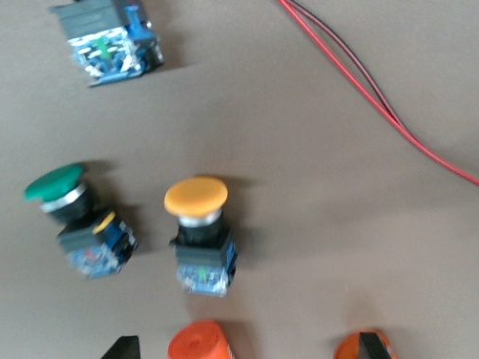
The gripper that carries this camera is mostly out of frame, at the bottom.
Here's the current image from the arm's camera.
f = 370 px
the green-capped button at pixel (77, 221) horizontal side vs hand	left
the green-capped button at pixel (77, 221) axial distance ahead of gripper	9.3 cm
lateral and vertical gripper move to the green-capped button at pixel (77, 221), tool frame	left: 12.6 cm / up: 4.1 cm
